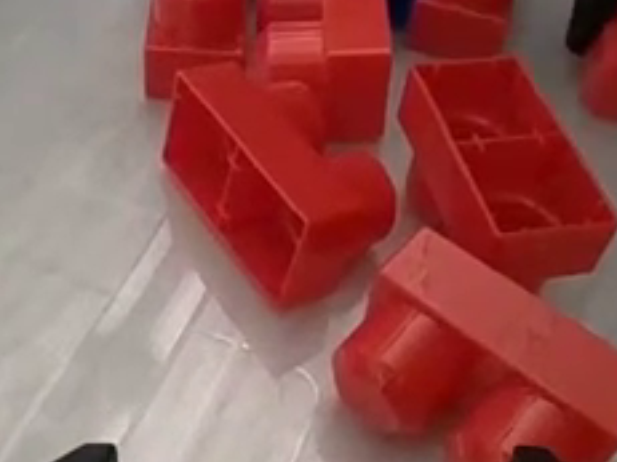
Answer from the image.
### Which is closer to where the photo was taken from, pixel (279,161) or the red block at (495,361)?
The red block at (495,361)

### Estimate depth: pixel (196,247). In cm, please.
24cm

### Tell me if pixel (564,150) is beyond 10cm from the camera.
Yes

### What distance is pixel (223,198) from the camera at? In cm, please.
23cm

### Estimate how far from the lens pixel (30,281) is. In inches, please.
9in

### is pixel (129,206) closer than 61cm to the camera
Yes

